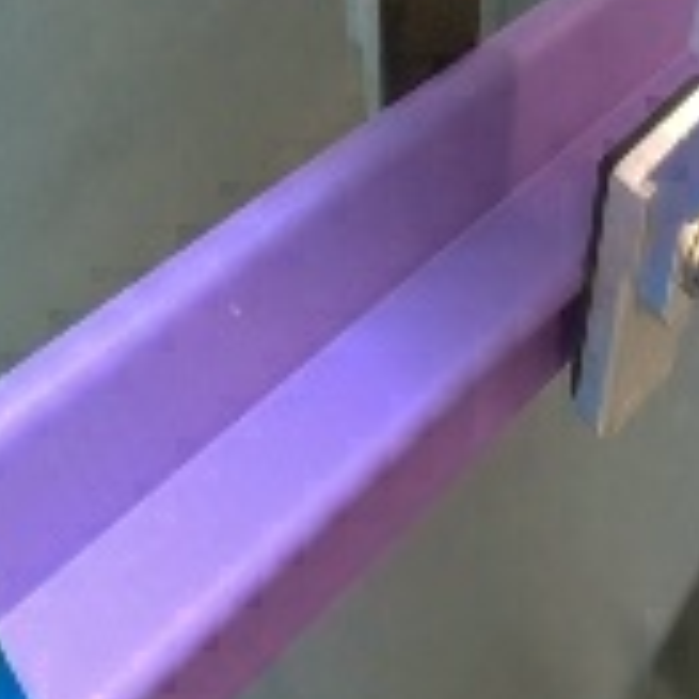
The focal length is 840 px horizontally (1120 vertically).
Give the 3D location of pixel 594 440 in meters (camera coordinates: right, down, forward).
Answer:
(0.104, 0.029, 0.344)

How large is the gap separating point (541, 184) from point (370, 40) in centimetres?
3.5

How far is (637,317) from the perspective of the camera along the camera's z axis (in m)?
0.12

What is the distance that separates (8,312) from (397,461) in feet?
0.87

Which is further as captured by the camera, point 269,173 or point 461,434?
point 269,173

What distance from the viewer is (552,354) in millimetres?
134

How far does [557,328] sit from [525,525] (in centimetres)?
21.0

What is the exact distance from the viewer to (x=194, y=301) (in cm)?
11.2

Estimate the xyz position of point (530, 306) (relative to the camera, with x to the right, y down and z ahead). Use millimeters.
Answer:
(28, -5, 126)

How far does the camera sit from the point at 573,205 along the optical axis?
14.0 cm

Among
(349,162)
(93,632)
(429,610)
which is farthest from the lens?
(429,610)

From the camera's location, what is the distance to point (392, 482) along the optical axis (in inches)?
4.62

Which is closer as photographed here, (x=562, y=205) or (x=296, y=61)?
(x=562, y=205)

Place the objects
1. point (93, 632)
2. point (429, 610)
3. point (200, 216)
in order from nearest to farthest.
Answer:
point (93, 632) → point (429, 610) → point (200, 216)

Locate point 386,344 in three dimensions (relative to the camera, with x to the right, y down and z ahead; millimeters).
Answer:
(6, 0, 124)

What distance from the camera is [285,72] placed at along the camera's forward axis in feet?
1.28

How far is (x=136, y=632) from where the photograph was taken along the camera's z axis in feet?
0.34

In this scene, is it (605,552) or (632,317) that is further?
(605,552)

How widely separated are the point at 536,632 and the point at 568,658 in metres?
0.01

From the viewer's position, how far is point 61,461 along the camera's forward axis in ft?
0.35

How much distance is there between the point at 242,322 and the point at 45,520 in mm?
31

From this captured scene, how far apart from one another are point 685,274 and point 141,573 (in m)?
0.08

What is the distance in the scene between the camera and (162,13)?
14.42 inches
